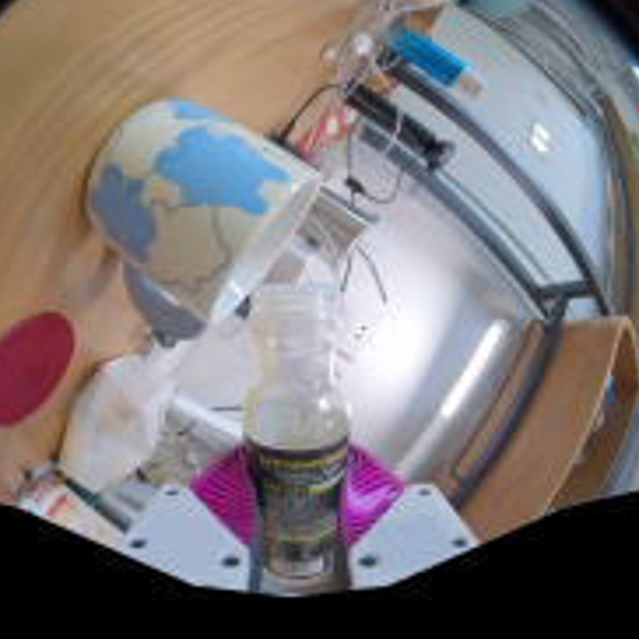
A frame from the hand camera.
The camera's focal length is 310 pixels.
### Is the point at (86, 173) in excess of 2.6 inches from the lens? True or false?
True.

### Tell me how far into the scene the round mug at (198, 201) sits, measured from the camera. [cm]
8.7 centimeters.

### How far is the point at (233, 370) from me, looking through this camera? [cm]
45.2 centimeters.

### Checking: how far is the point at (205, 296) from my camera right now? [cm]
10.0 centimeters.

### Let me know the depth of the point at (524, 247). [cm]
53.5 centimeters.

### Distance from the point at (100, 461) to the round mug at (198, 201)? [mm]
261 millimeters.

